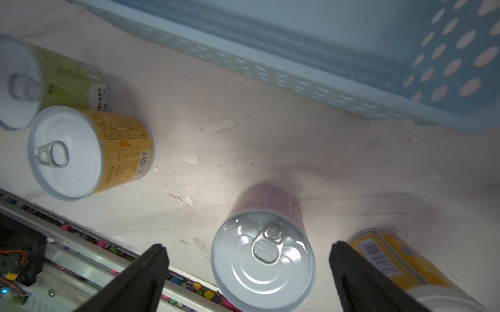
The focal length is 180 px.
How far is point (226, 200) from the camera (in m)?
0.19
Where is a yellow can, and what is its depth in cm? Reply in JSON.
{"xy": [91, 151], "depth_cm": 14.2}
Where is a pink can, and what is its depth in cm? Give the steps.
Location: (262, 256)
Edges: (211, 266), (306, 238)
Apparent span = √((306 − 211)² + (266 − 238)²) = 99 px
True span ≈ 7.3 cm
Distance = focal length × true span ÷ apparent span = 180 × 7.3 ÷ 99 = 13.3 cm
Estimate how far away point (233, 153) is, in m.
0.18
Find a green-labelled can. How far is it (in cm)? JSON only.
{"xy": [44, 79], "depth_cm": 14.3}
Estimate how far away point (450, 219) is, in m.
0.16
